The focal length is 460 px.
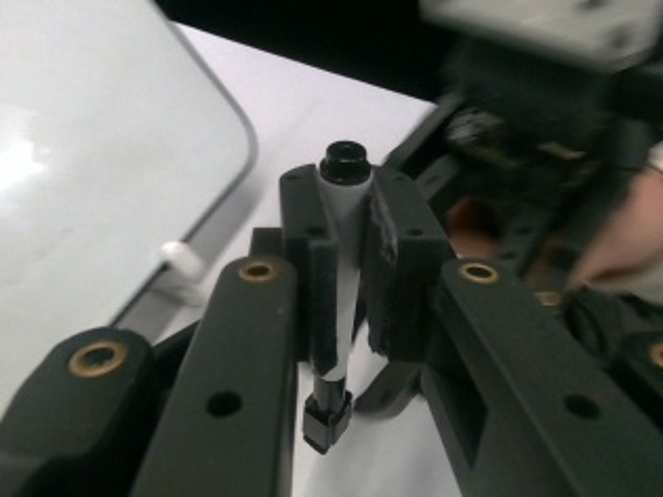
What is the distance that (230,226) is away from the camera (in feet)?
0.952

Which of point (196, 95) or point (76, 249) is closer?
point (76, 249)

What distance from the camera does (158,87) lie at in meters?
0.249

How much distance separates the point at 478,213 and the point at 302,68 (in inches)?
13.38

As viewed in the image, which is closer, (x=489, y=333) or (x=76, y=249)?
(x=489, y=333)

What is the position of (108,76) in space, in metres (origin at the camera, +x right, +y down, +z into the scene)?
(-0.113, -0.087, 0.226)

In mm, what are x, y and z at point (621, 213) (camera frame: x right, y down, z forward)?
(111, -13, 179)

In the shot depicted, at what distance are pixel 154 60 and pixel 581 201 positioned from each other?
22.6cm

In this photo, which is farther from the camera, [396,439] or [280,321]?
[396,439]

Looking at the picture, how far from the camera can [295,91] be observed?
430mm

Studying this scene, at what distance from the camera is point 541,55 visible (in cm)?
13.1

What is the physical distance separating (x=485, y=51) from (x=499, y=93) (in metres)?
0.014

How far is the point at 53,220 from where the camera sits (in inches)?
7.28

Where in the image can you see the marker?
(342, 270)

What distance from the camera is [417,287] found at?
8.8 cm

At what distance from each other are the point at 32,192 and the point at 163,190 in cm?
6.1

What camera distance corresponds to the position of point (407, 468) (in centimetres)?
20.7

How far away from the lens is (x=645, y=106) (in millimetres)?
132
